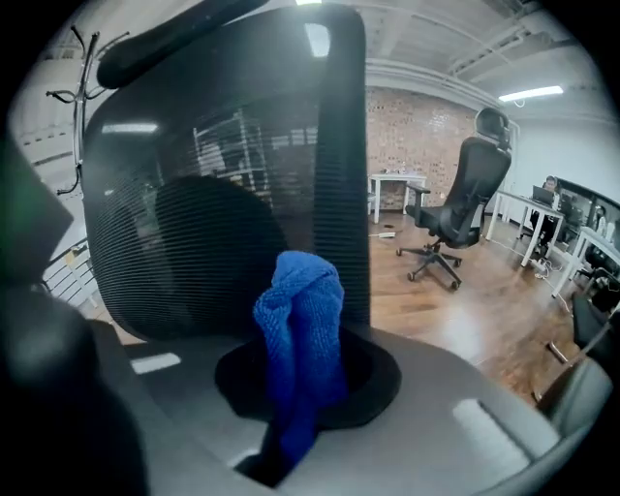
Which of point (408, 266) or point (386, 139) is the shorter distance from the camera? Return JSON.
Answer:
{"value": "point (408, 266)"}
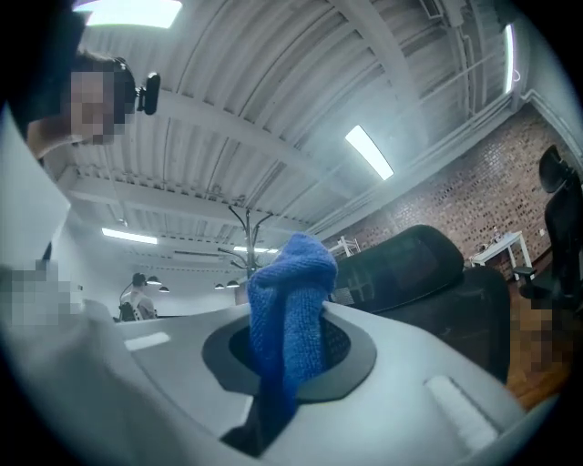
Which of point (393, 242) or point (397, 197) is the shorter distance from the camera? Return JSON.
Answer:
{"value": "point (393, 242)"}
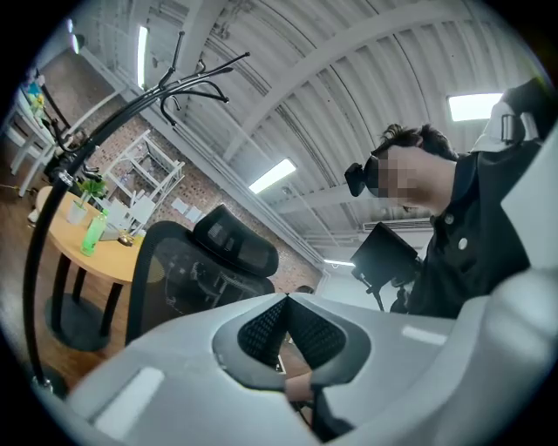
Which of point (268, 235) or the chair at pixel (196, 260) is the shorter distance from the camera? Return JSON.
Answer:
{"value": "chair at pixel (196, 260)"}
